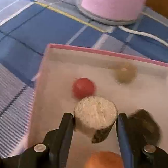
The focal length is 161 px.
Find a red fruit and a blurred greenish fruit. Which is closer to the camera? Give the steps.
Red fruit: at (84, 88), depth ≈ 17.6 cm
Blurred greenish fruit: at (125, 73), depth ≈ 21.0 cm
Comparison: 17.6 < 21.0
Closer to the camera: red fruit
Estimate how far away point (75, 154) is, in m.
0.15
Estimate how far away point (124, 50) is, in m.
0.27
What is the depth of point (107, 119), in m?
0.11
